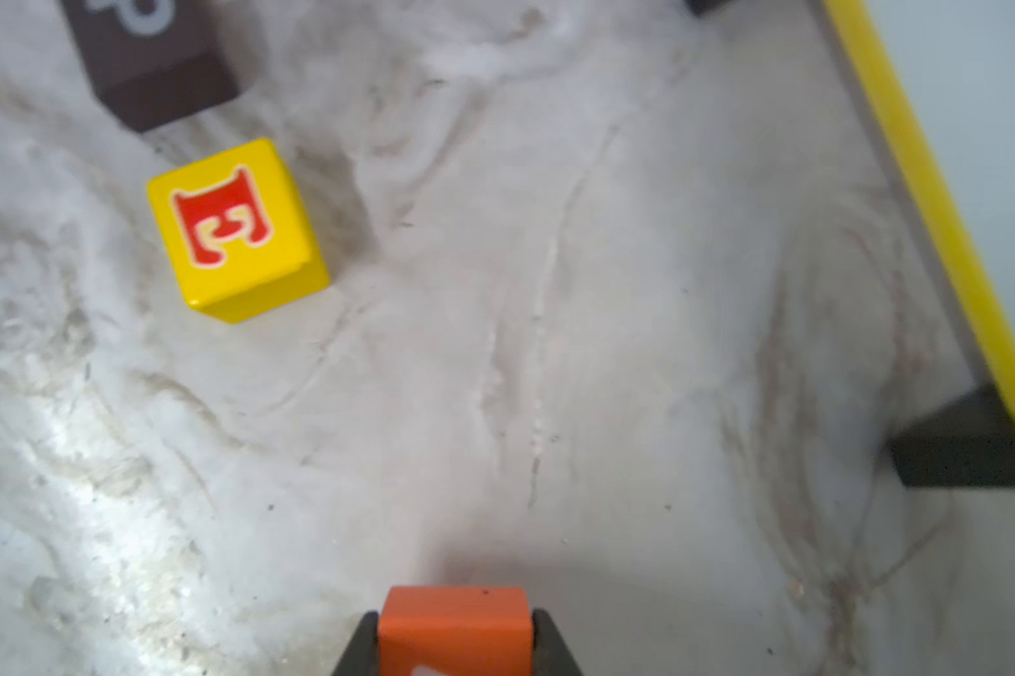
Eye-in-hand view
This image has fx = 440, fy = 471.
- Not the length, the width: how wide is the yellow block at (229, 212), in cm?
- A gripper closing on the yellow block at (229, 212) needs an opening of about 3.0 cm.
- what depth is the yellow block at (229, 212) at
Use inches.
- The camera is separated from the yellow block at (229, 212) by 3.7 in.
